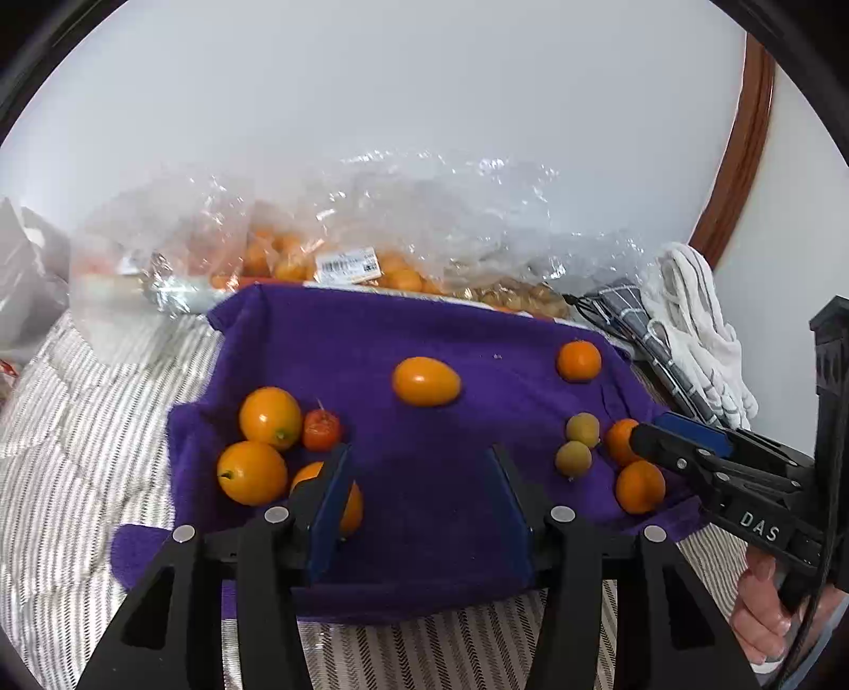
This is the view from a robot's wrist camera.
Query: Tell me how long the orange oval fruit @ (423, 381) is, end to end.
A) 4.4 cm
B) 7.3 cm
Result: A
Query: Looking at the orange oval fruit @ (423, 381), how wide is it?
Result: 3.0 cm
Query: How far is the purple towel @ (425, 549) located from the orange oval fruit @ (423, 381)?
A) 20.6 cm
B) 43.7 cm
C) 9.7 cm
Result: C
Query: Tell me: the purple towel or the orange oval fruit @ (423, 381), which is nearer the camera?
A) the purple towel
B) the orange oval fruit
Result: A
